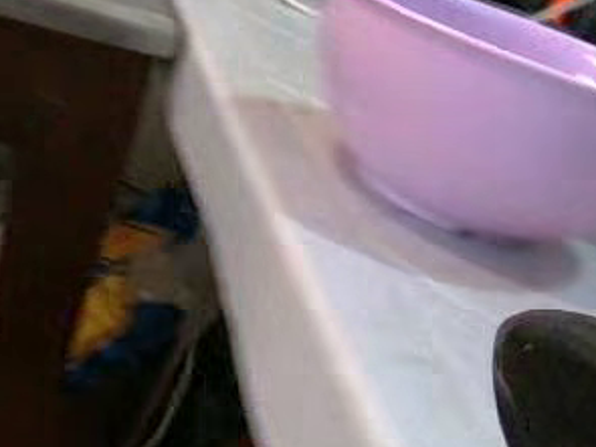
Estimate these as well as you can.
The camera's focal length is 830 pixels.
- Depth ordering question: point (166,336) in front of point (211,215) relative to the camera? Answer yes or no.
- No.
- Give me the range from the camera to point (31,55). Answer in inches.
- About 15.9 inches.
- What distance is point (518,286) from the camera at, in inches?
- About 10.7 inches.
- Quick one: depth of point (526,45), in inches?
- About 13.9 inches.
